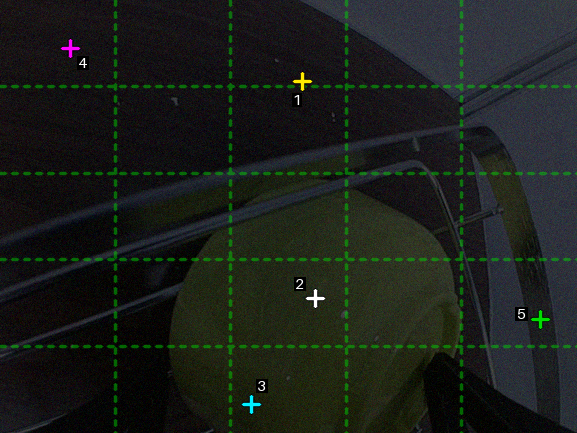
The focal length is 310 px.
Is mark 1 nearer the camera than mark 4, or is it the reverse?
Mark 4
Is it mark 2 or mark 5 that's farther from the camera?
Mark 5
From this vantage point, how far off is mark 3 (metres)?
Roughly 0.067 m
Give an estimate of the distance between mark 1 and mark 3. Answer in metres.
Roughly 0.204 m
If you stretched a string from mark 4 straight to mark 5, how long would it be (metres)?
Roughly 0.279 m
